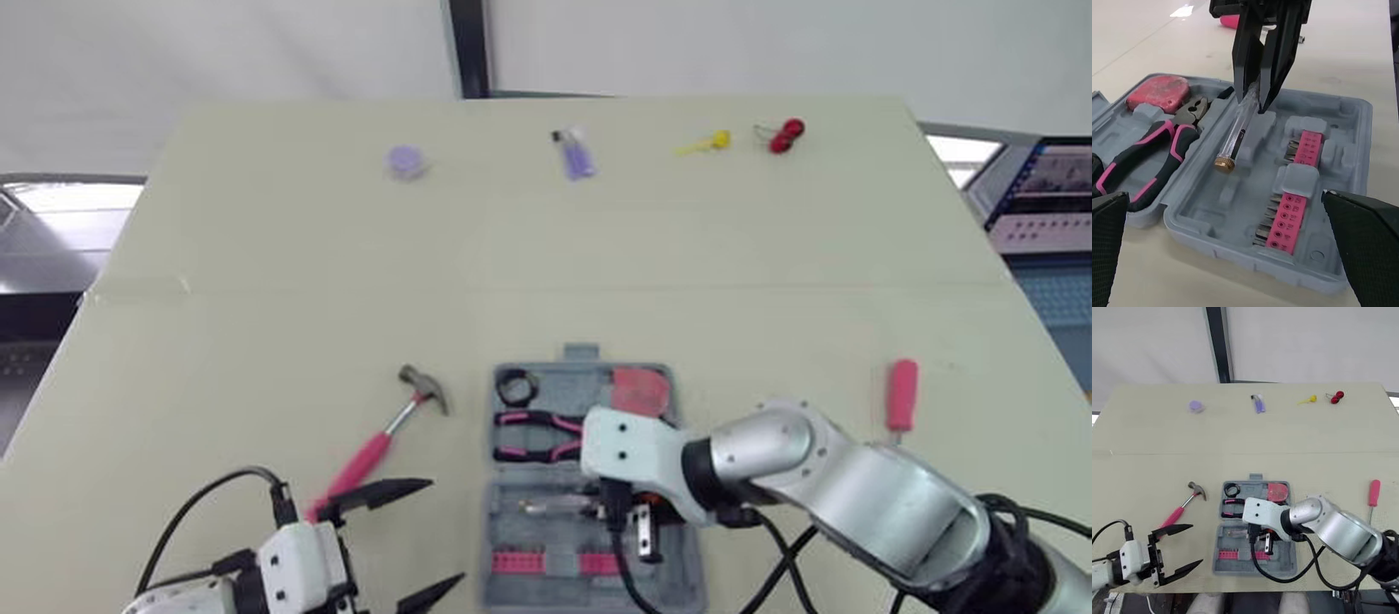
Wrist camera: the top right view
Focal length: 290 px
The pink bit strip near <1293, 213>: how wide (centimetres)? Tell me briefly.
The pink bit strip near <1293, 213>: about 1.6cm.
